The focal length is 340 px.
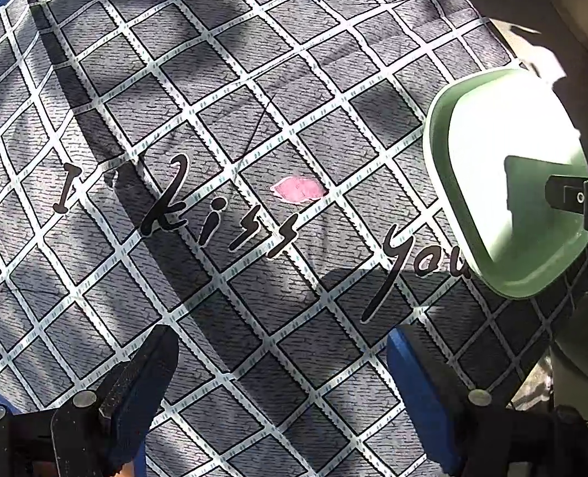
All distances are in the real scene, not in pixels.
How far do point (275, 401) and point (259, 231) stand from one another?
11.9cm

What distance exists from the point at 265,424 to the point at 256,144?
0.198m

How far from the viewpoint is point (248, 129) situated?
22.7cm

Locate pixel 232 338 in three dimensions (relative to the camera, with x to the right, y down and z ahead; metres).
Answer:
(-0.041, 0.067, 0.217)

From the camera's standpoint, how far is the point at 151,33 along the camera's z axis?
21.7cm

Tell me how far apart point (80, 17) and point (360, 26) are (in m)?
0.246

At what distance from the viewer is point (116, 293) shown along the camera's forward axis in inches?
8.18

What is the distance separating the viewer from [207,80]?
224 millimetres

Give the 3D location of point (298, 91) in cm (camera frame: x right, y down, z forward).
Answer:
(0.4, -10.7, 23.3)

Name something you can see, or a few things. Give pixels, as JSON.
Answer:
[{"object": "green plate", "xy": [506, 180]}]

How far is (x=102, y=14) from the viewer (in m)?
0.211

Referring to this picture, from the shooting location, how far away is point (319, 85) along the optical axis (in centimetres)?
23.4

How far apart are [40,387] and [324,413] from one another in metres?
0.226

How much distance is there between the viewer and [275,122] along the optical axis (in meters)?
0.230

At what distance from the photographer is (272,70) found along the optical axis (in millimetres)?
231
